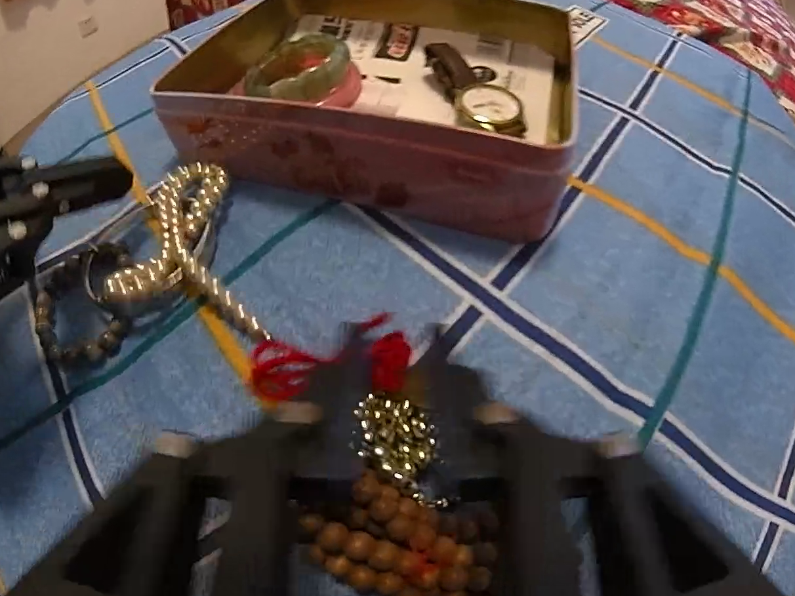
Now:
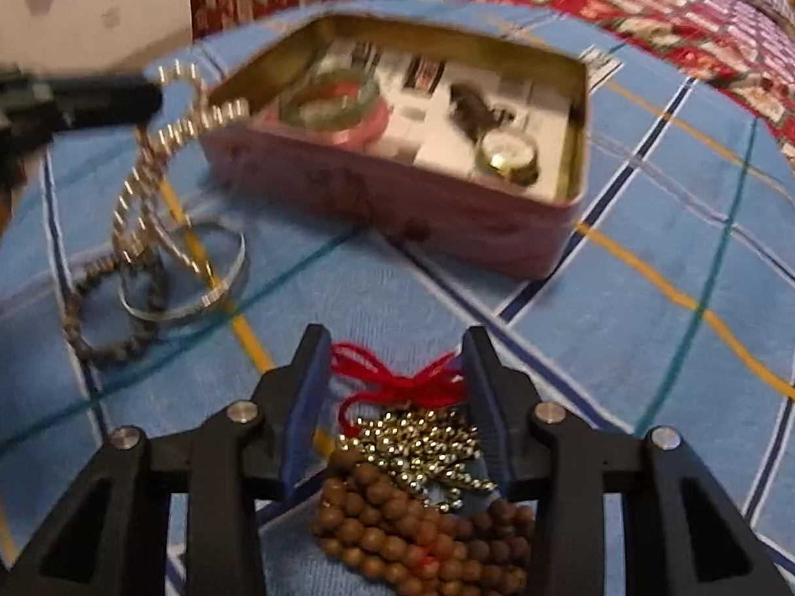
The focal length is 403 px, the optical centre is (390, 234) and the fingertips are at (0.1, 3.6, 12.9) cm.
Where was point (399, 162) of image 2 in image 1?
[372, 117]
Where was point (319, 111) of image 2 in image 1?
[286, 80]
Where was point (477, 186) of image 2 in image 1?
[460, 133]
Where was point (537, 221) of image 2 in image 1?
[526, 171]
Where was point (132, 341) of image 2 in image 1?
[106, 339]
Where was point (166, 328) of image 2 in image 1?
[137, 323]
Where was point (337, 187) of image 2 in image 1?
[306, 157]
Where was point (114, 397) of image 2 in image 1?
[82, 399]
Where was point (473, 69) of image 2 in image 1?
[448, 31]
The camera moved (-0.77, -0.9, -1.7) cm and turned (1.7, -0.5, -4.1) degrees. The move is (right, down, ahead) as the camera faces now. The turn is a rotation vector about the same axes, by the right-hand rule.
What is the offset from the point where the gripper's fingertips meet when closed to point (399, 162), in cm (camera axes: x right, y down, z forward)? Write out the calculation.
Same point in image 1: (372, 117)
Lens distortion: too large to triangulate
Depth ≈ 15.5 cm
Right of the camera = (x - centre x) * depth / focal length = (399 - 390) * 15.5 / 403 = 0.3 cm
Down from the camera = (y - centre y) * depth / focal length = (162 - 234) * 15.5 / 403 = -2.8 cm
From the fingertips = (right, down, depth) - fingertips = (0.3, -2.8, 15.5) - (0.1, 3.6, 12.9) = (0.2, -6.4, 2.6) cm
If I closed now, would that point be between the fingertips? no
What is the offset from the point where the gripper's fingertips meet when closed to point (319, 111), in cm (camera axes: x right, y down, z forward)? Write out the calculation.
Same point in image 1: (286, 80)
Lens distortion: too large to triangulate
Depth ≈ 21.9 cm
Right of the camera ≈ -4.0 cm
Down from the camera ≈ -7.0 cm
From the fingertips = (right, down, depth) - fingertips = (-4.0, -7.0, 21.9) - (0.1, 3.6, 12.9) = (-4.1, -10.6, 9.0) cm
If I closed now, would that point be between the fingertips? no
